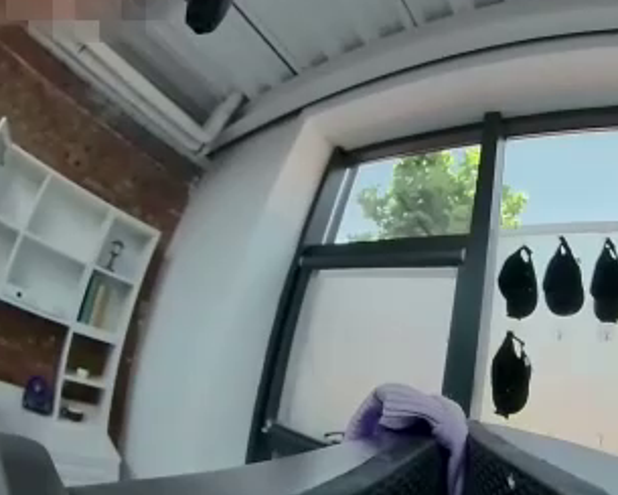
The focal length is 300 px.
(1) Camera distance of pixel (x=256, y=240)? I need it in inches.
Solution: 58
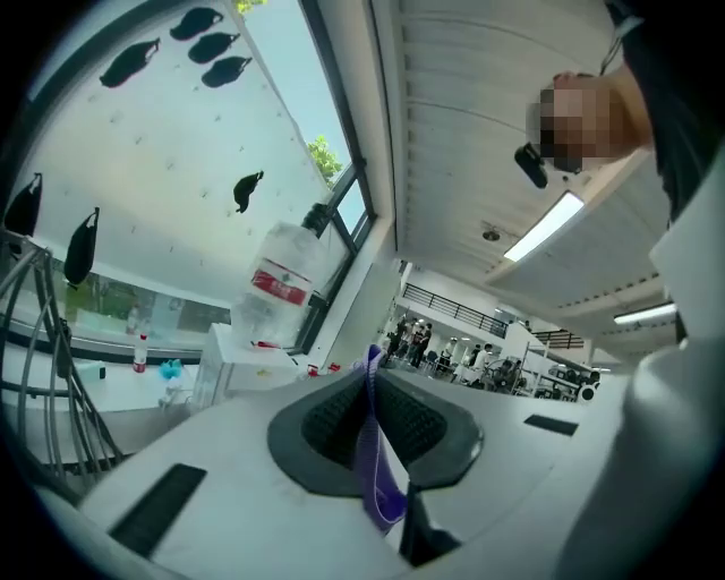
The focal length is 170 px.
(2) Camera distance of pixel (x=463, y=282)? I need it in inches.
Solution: 125
